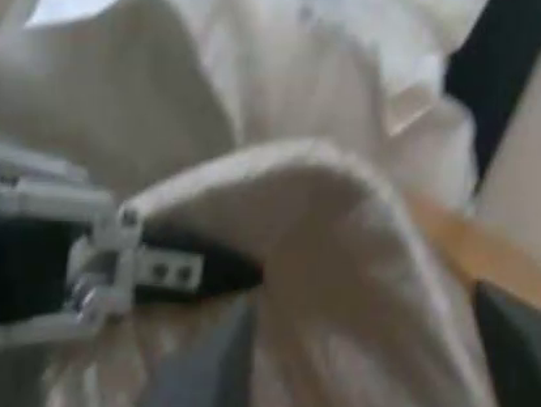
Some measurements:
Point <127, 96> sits 0.564 m from the camera.
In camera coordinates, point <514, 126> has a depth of 0.907 m.
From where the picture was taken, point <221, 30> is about 0.474 m away.
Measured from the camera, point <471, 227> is 0.760 m away.
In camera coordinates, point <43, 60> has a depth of 0.519 m.
